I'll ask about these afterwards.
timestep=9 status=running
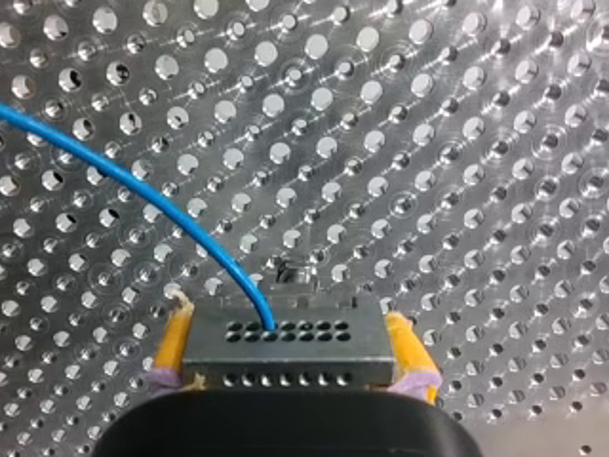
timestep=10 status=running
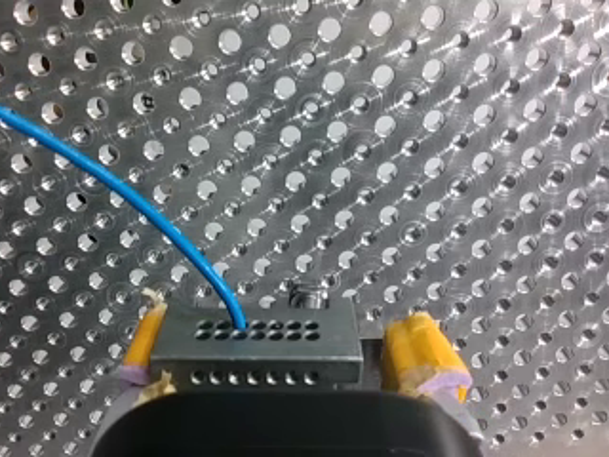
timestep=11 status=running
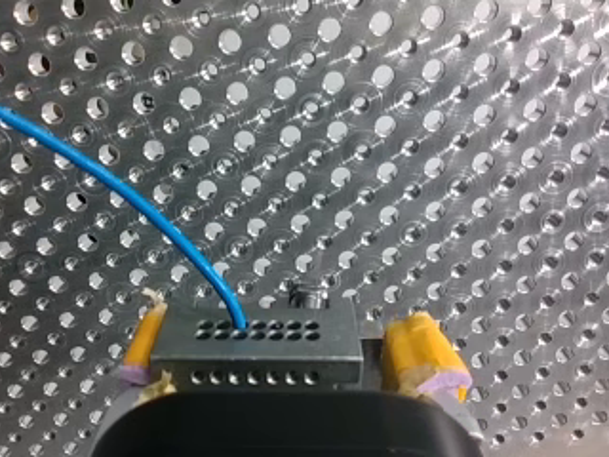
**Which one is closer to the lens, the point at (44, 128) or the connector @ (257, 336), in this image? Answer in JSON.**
{"answer": "connector @ (257, 336)"}

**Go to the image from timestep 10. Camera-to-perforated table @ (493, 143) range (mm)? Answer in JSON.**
{"answer_mm": 247}

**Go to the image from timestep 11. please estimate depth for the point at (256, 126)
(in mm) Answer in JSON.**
{"answer_mm": 245}

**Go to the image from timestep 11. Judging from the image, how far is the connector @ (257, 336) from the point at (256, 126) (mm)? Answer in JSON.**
{"answer_mm": 141}

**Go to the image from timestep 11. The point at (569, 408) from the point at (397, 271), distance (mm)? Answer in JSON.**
{"answer_mm": 119}

